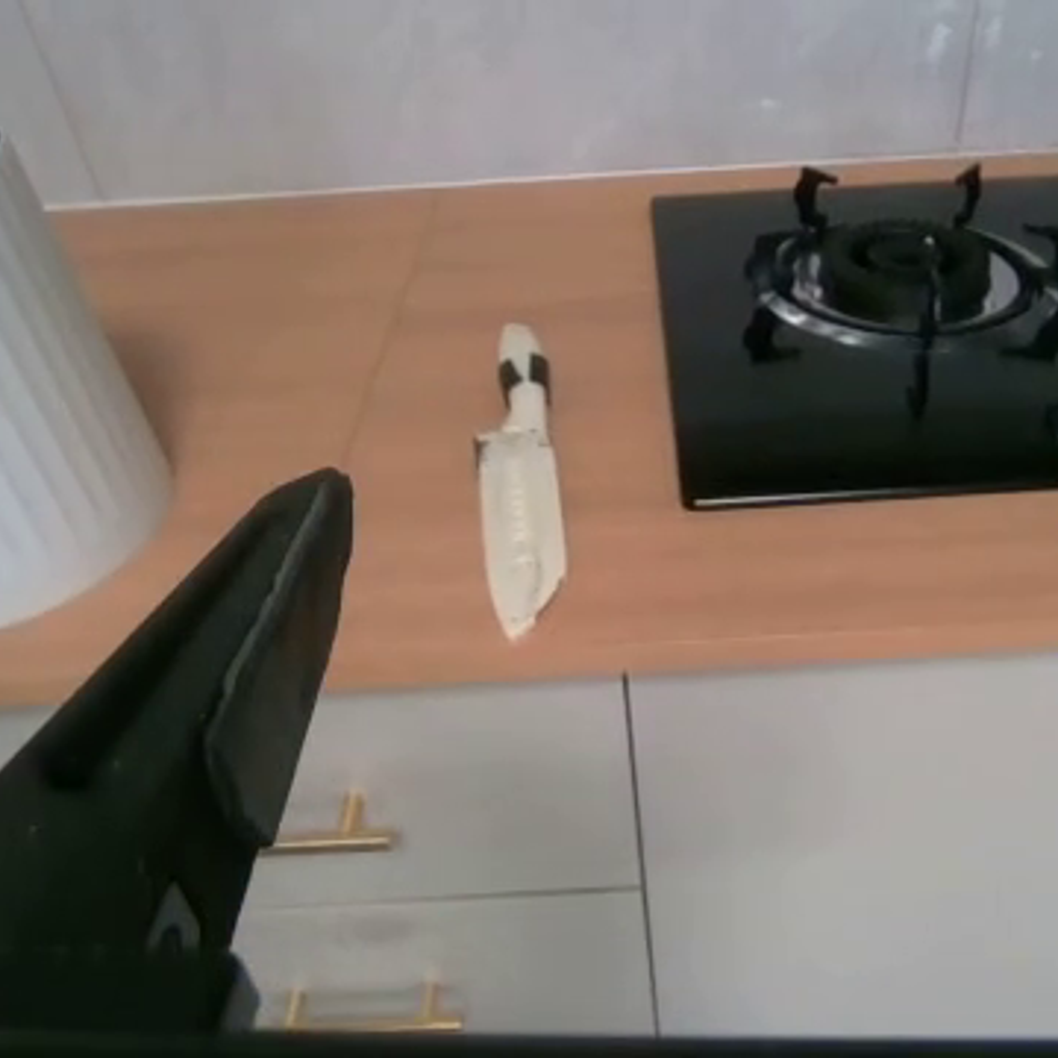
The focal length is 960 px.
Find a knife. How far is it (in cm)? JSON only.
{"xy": [521, 509], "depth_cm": 47.2}
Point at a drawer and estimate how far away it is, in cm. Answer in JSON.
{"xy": [527, 965], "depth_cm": 64.8}
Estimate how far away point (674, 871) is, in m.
0.57
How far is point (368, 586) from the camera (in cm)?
45.2
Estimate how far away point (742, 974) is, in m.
0.68
